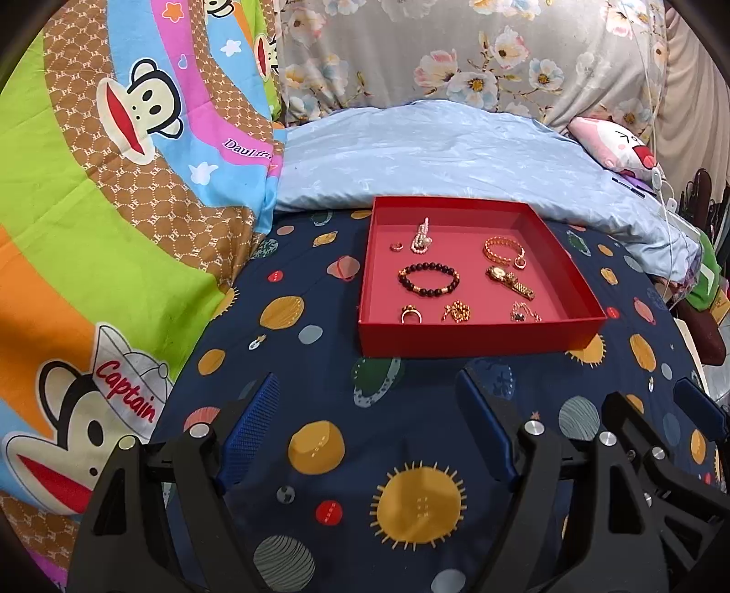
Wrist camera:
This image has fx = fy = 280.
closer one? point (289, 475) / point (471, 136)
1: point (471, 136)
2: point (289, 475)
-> 2
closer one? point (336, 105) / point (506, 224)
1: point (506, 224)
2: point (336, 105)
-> 1
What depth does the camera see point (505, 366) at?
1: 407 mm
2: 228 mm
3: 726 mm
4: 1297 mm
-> 2
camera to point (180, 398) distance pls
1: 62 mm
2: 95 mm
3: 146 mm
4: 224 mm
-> 4
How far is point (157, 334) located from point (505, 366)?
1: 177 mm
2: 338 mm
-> 2
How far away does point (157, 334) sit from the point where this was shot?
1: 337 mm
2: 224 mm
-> 2
